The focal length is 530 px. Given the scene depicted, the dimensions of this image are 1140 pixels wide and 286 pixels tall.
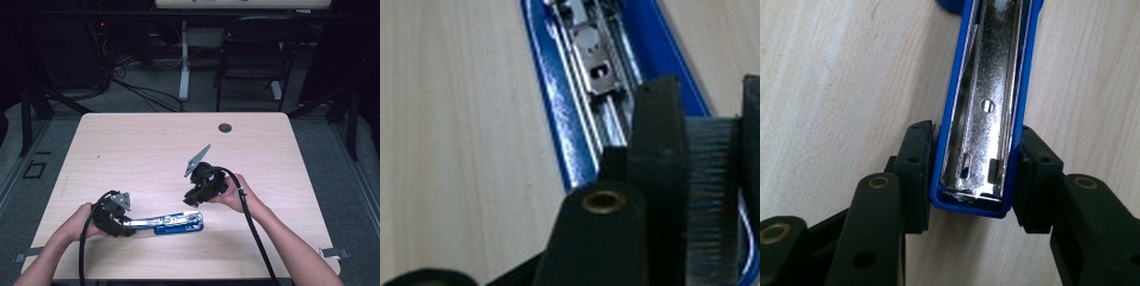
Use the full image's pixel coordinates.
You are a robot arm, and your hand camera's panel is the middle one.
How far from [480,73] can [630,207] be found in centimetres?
15.8

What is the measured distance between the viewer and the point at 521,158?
20.6 cm

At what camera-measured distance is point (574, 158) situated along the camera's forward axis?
181mm

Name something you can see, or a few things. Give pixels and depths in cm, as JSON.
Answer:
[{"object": "open stapler", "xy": [570, 15], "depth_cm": 17.0}]

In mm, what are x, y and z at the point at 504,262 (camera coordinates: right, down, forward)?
(-22, 42, 201)

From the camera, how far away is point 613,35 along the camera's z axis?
165 mm

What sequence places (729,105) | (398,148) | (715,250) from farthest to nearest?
(398,148) → (729,105) → (715,250)

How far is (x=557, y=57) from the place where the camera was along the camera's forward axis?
181 millimetres

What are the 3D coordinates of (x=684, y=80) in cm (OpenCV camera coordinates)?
(4.0, -2.2, 18.2)

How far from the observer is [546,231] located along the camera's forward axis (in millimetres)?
198

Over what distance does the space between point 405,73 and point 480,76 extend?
33 millimetres

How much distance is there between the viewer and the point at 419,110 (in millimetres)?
224

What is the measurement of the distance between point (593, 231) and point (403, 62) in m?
0.184

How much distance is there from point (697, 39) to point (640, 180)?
12.9cm

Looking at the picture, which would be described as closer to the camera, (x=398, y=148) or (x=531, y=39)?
(x=531, y=39)

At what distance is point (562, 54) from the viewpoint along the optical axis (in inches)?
6.90

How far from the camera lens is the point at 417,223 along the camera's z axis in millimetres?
215

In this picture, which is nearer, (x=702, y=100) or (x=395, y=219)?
(x=702, y=100)
